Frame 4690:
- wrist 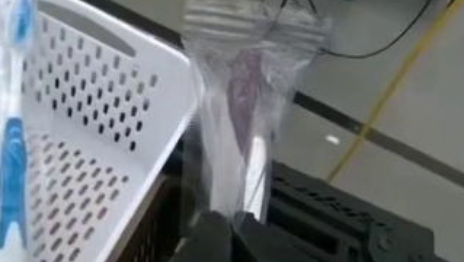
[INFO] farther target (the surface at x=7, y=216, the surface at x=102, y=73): The surface at x=102, y=73
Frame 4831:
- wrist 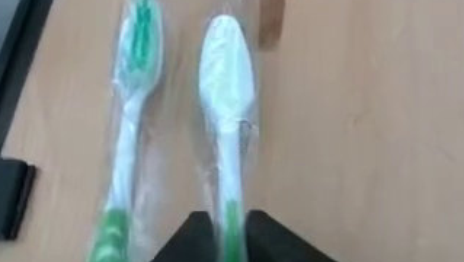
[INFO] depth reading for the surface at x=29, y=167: 5.2 inches
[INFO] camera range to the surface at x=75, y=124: 5.4 inches
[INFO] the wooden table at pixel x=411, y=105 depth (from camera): 4.2 inches
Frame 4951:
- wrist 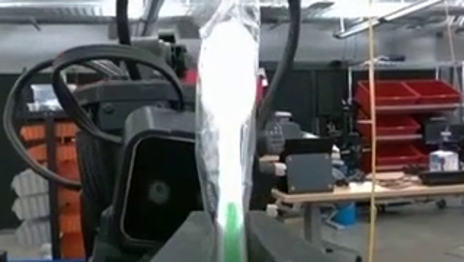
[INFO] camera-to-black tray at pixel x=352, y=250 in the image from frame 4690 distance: 9.9 inches
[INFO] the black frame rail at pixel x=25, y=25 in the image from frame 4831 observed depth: 6.5 inches
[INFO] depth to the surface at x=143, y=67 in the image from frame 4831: 4.6 inches
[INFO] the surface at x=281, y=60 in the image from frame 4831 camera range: 4.8 inches
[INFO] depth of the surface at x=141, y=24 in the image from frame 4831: 4.9 inches
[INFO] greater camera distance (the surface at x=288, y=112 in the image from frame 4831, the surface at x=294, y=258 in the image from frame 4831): The surface at x=288, y=112 in the image from frame 4831
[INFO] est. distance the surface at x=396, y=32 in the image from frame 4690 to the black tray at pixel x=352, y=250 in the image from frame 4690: 80.4 inches
